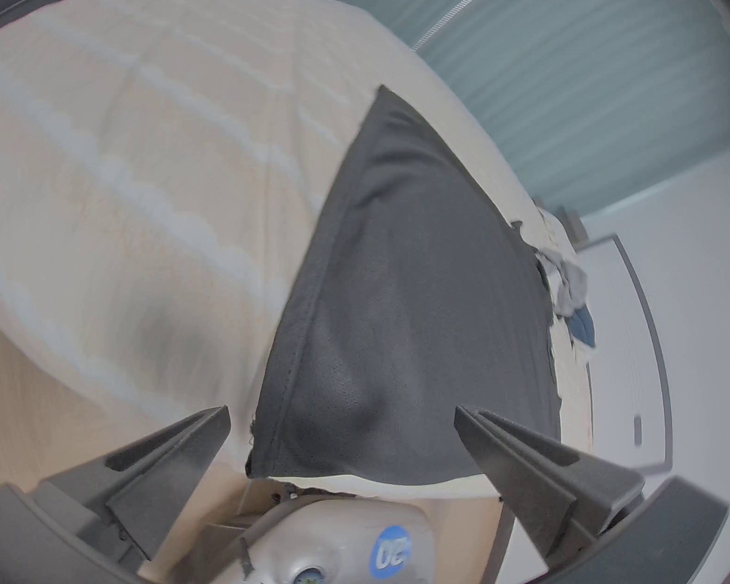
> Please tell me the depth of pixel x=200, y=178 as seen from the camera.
Around 4.1 inches.
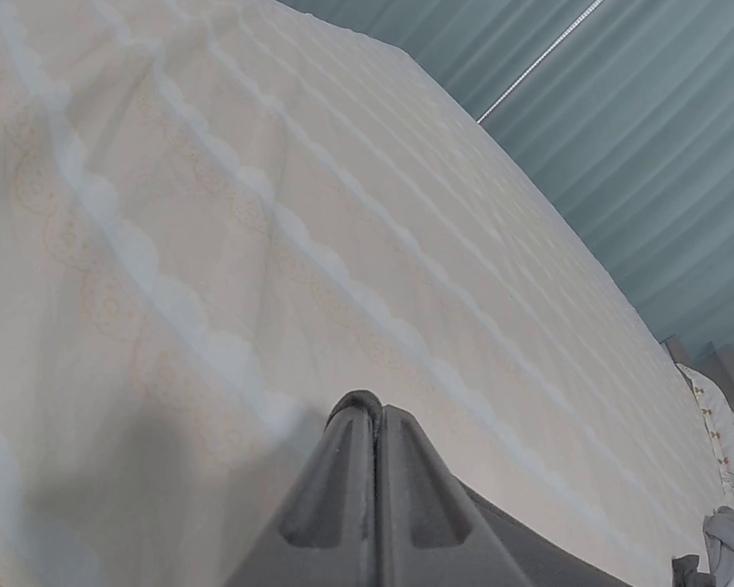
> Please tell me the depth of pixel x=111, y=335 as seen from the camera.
Around 3.6 inches.
